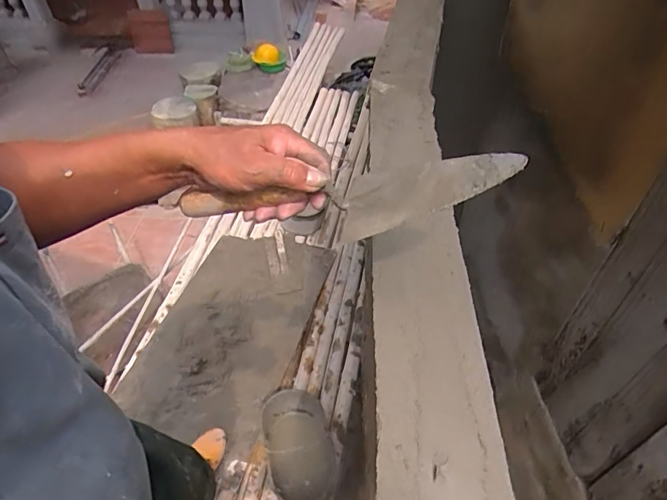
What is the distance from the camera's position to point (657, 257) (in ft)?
3.740

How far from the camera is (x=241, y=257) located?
1.841 m

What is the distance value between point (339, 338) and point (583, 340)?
77.9 cm

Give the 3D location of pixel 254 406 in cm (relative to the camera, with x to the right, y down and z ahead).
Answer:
(-24.7, 48.7, 142.9)

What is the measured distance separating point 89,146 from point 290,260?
1423 mm

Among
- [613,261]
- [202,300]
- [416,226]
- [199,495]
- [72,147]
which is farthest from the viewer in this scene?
[202,300]

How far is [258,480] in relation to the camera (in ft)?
4.221

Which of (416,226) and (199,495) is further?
(199,495)

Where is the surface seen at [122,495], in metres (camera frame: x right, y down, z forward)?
(-0.147, 0.171, 0.319)

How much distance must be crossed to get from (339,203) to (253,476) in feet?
3.676

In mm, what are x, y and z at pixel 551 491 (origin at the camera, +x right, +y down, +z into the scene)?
(819, 910, 1725)

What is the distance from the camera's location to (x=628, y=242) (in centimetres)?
120.9

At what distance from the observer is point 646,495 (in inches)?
48.57

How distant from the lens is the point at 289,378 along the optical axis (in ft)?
4.932

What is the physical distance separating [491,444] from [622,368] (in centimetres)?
112.5

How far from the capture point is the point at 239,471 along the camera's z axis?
1297 mm

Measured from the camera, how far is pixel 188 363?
1495 millimetres

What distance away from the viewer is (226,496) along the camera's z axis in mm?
1265

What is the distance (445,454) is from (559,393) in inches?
57.69

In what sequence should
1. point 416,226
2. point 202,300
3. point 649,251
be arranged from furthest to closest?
point 202,300
point 649,251
point 416,226

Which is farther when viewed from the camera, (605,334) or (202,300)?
(202,300)

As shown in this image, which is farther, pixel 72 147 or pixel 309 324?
pixel 309 324

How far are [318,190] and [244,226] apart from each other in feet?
5.184
